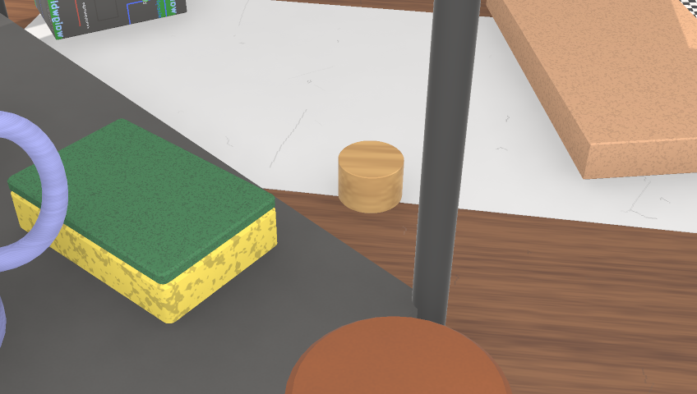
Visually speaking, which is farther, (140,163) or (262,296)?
(140,163)

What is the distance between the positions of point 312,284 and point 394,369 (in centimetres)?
16.4

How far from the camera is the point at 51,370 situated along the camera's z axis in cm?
33.5

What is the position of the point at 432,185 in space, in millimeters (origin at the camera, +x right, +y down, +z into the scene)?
(31, -4, 323)

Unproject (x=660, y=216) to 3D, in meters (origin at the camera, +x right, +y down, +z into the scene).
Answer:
(0.160, 0.010, 0.442)

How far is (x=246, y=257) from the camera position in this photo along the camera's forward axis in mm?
377

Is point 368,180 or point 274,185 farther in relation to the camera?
point 274,185

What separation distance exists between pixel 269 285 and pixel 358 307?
0.041 m

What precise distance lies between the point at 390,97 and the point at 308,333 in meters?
0.220

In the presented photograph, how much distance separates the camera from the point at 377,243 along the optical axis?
423 millimetres

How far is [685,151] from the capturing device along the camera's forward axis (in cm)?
46.2

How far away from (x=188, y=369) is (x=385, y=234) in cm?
13.2

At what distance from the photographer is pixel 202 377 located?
0.333m

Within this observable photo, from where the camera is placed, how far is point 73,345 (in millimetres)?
346

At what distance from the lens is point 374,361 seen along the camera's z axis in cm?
21.5

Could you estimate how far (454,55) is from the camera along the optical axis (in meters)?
0.289

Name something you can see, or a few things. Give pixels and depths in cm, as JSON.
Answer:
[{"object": "sponge", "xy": [152, 217], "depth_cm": 36.5}]

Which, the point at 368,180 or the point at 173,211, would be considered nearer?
the point at 173,211
